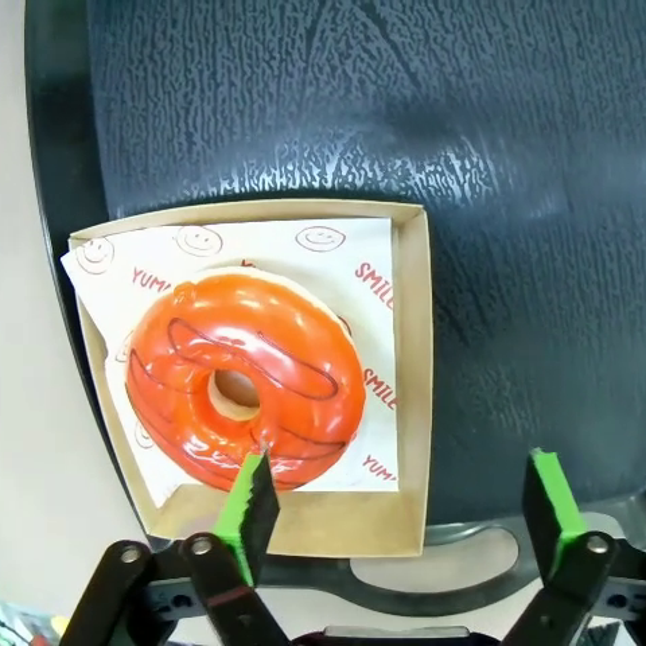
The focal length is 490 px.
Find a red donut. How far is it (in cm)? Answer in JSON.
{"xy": [300, 357], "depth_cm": 15.9}
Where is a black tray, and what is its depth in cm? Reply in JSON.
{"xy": [522, 201], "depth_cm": 18.0}
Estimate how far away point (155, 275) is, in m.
0.16
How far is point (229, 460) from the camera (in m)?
0.17
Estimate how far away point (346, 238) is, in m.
0.16
